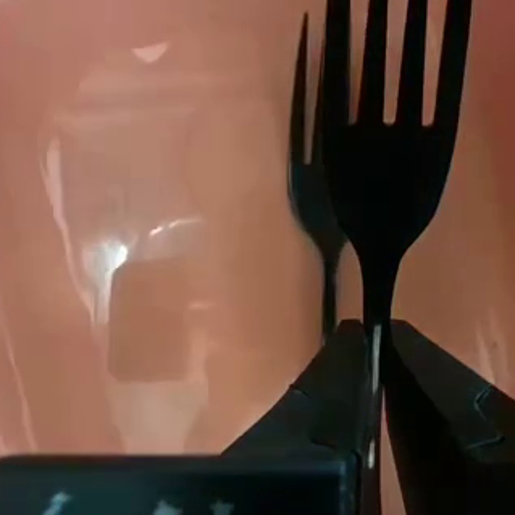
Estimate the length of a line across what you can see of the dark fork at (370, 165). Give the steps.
Actual span ≈ 2.5 cm
Opposite edges: (325, 163), (448, 170)
Apparent span = √((448 − 325)² + (170 − 163)²) = 123 px
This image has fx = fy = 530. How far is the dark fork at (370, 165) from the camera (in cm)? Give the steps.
Depth = focal length × actual span ÷ apparent span = 530 × 2.5 ÷ 123 = 10.8 cm
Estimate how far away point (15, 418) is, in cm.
14.5
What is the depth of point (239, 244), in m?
0.15
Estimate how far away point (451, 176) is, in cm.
15.3
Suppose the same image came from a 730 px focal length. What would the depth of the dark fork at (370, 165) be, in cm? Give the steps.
Depth = focal length × actual span ÷ apparent span = 730 × 2.5 ÷ 123 = 14.8 cm
